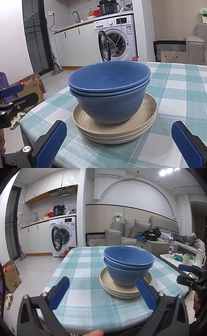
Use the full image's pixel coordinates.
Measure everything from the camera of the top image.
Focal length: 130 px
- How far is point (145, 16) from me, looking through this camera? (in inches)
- around 54.0 inches
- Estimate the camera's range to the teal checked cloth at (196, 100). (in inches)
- around 11.3 inches
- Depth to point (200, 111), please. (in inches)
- around 9.6 inches
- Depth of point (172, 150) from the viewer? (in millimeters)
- around 179 millimeters
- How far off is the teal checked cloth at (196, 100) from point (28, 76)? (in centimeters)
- around 178.7 centimeters
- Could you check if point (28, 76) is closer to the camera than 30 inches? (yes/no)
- no
